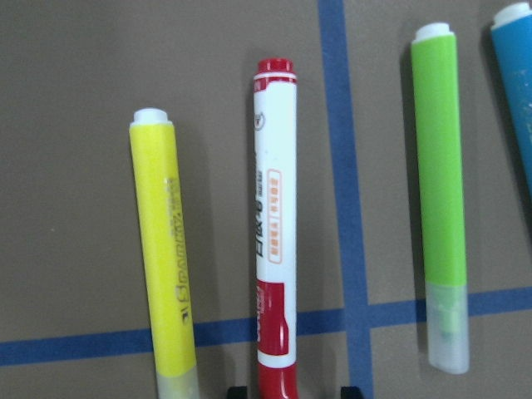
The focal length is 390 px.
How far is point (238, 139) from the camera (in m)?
0.150
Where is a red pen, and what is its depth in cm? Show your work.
Pixel: (276, 87)
Edge pixels: (255, 228), (295, 228)
Size in the image = 295 - 255 = 40 px
True size ≈ 1.5 cm
Distance from the camera = focal length × true size / size in the image = 390 × 1.5 / 40 = 14.6 cm
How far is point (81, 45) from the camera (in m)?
0.143
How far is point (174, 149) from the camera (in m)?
0.141
